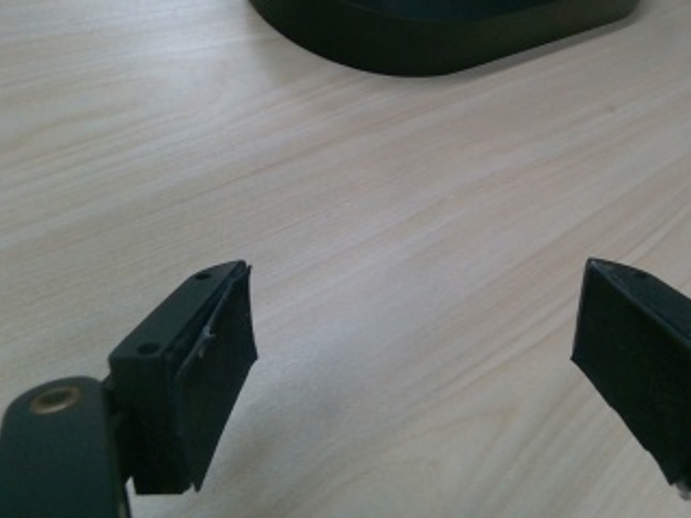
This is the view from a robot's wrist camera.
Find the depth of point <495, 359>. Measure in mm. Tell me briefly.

Estimated at 155 millimeters.

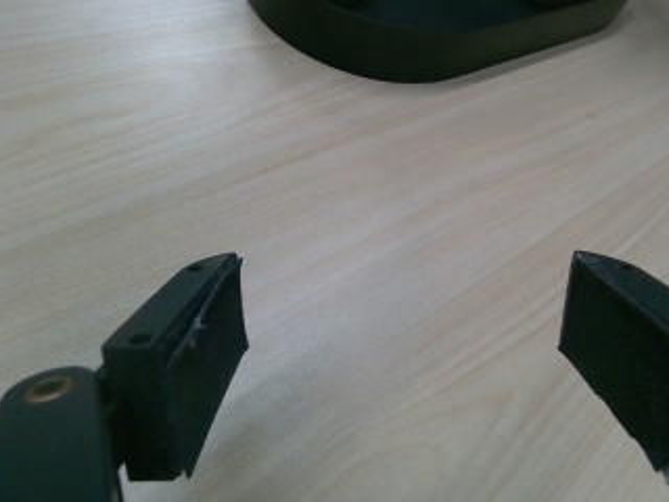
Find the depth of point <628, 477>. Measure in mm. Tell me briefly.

Estimated at 143 millimeters.

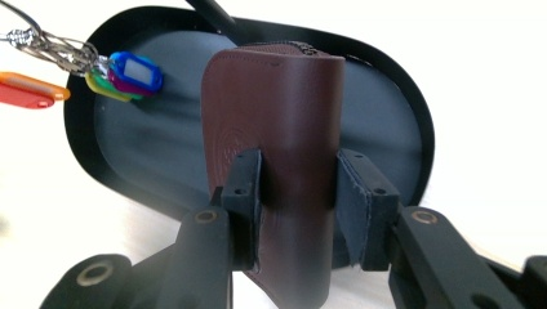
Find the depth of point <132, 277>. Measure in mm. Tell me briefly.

Estimated at 61 millimeters.

